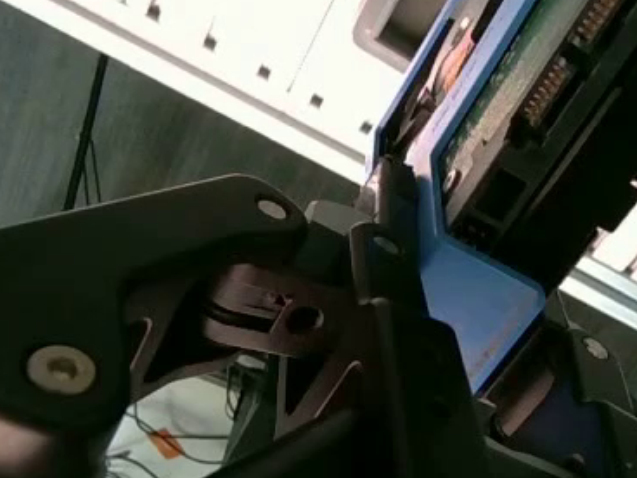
Looking through the camera, the surface at x=66, y=260 is about 3.4 in away.
Measured from the camera, the surface at x=277, y=70 sits behind the disk @ x=546, y=70 by 14.6 in.
A string stretched from the surface at x=66, y=260 to the disk @ x=546, y=70 would measure 3.2 in.
The nearer to the camera, of the surface at x=539, y=378 and the surface at x=134, y=366, is the surface at x=134, y=366.
